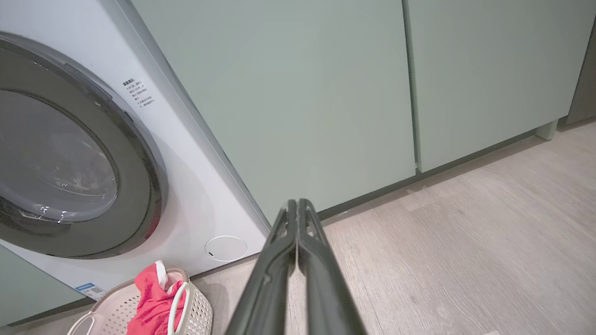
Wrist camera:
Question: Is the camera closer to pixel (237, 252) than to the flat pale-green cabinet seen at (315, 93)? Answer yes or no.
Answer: No.

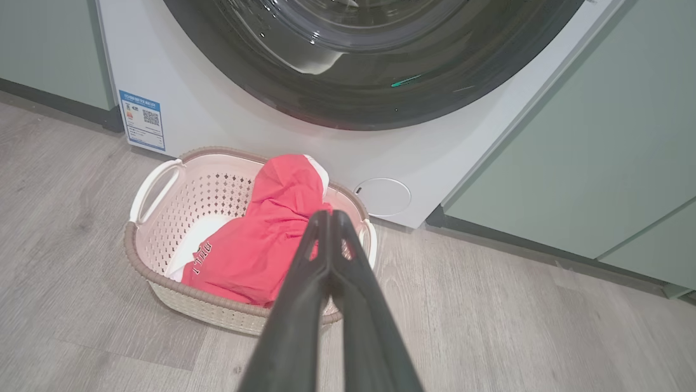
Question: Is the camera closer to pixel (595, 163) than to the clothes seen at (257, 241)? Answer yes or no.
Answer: No.

